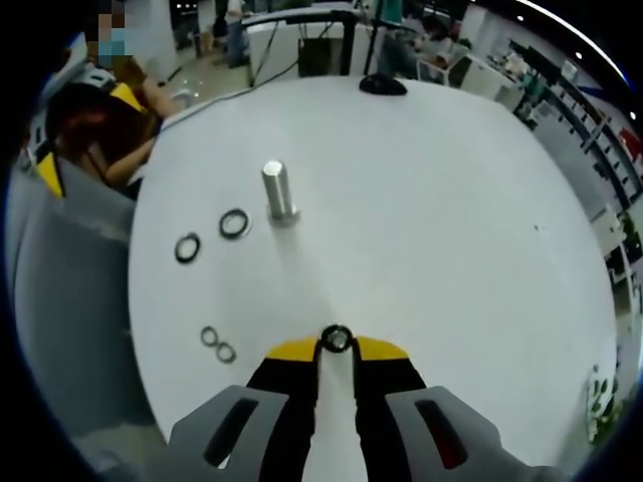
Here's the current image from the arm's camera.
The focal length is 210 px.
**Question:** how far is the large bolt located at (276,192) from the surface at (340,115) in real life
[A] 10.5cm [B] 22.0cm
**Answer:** [B] 22.0cm

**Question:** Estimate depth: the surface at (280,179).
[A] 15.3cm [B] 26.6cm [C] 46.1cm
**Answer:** [A] 15.3cm

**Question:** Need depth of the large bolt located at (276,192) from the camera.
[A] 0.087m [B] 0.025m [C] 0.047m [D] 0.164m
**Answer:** [D] 0.164m

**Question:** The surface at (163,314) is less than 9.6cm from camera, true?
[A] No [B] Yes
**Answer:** [A] No

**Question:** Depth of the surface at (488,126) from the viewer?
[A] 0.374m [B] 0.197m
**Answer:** [A] 0.374m

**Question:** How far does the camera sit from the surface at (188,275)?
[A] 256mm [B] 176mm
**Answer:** [B] 176mm

